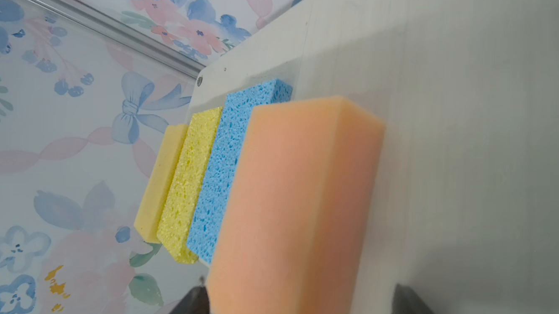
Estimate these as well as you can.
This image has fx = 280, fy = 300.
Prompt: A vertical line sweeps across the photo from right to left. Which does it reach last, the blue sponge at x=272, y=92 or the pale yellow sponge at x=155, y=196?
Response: the pale yellow sponge

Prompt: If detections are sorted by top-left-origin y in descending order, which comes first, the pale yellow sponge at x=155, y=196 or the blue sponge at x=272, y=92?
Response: the pale yellow sponge

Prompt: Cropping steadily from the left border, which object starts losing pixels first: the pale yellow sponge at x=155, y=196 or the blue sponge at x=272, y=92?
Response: the pale yellow sponge

